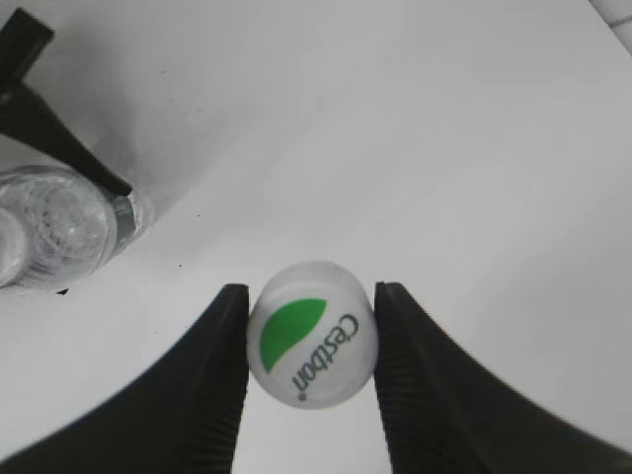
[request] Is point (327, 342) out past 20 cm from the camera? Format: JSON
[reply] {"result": false}
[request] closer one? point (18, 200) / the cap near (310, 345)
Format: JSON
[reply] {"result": "cap near (310, 345)"}
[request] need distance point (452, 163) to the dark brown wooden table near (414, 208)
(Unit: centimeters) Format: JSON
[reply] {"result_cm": null}
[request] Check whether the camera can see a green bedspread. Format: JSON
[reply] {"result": false}
